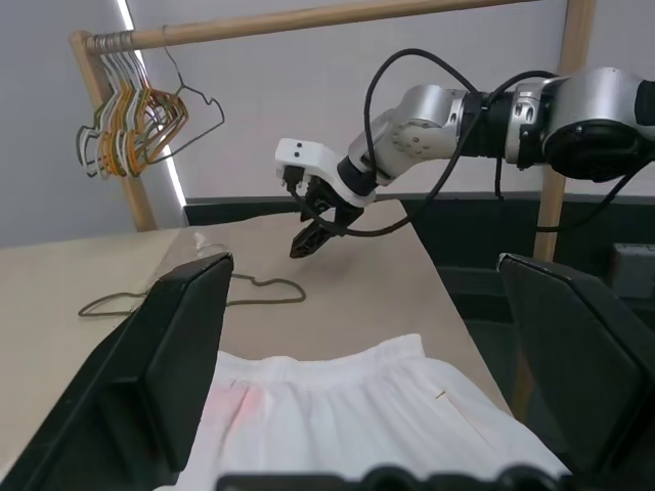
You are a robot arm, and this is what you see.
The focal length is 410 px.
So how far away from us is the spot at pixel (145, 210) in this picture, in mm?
725 millimetres
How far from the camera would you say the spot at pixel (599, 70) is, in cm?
29.3 centimetres
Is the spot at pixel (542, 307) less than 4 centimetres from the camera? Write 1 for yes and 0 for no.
0
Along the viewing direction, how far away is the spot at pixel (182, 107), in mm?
776 millimetres
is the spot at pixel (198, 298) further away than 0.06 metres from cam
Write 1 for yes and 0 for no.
1
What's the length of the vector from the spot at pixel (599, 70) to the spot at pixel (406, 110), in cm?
14.6 centimetres
